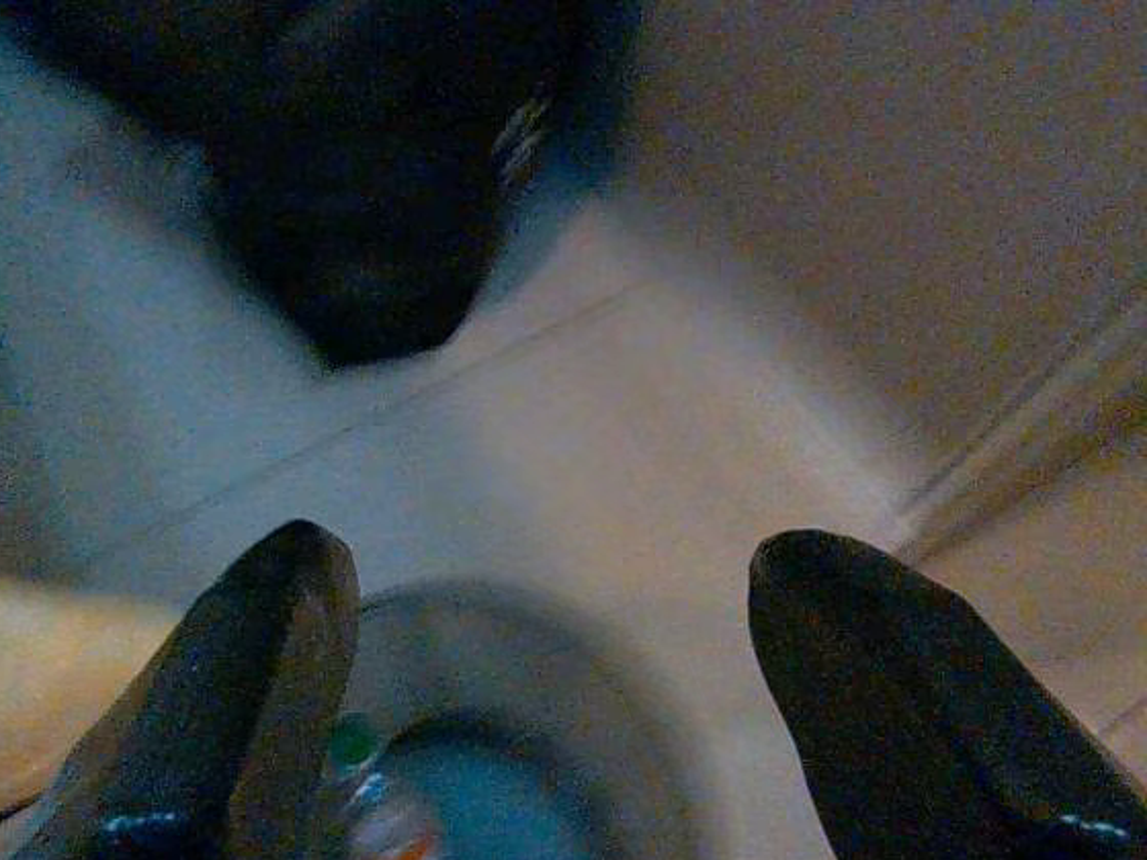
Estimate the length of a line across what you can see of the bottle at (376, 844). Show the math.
Real span ≈ 6.4 cm
Endpoints: (344, 859), (435, 818)
Span in pixels = √((435 - 344)² + (859 - 818)²) = 100 px
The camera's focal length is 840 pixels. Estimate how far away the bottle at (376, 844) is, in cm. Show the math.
Depth = focal length · real span / span in pixels = 840 · 6.4 / 100 = 53.8 cm
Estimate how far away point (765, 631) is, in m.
0.101
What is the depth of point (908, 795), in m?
0.070
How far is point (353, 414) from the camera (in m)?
0.862
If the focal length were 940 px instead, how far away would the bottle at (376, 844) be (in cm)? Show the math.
Depth = focal length · real span / span in pixels = 940 · 6.4 / 100 = 60.2 cm
